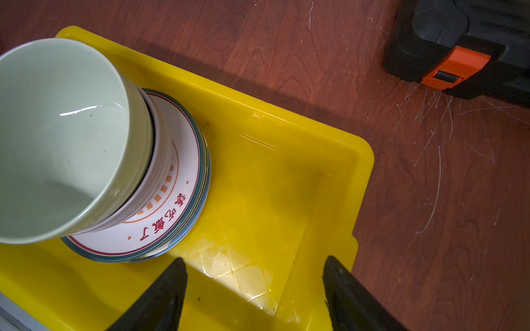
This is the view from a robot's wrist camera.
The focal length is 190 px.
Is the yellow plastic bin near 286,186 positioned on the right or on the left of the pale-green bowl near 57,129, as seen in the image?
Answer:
right
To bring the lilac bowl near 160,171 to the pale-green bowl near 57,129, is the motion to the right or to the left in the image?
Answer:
left
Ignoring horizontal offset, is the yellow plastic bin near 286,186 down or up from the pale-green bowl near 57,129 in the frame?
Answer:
down
